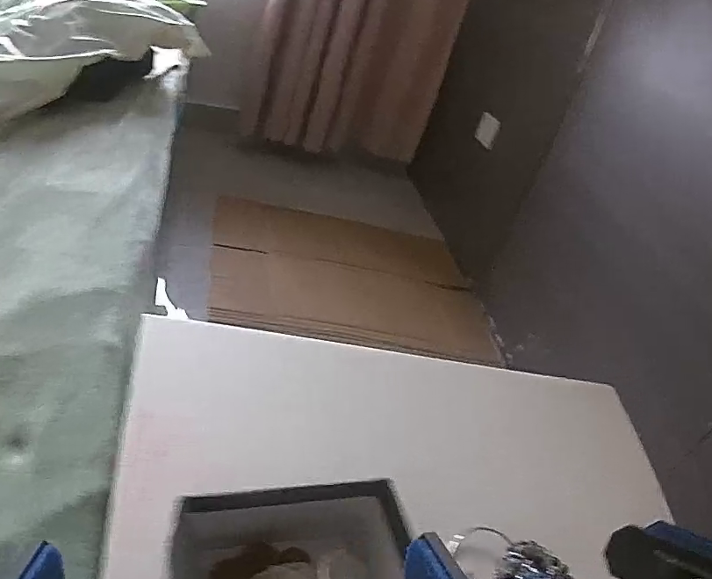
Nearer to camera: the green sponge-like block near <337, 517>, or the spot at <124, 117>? not in view
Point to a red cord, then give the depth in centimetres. can't see any red cord
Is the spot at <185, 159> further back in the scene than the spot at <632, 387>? yes
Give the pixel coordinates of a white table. <324, 410>
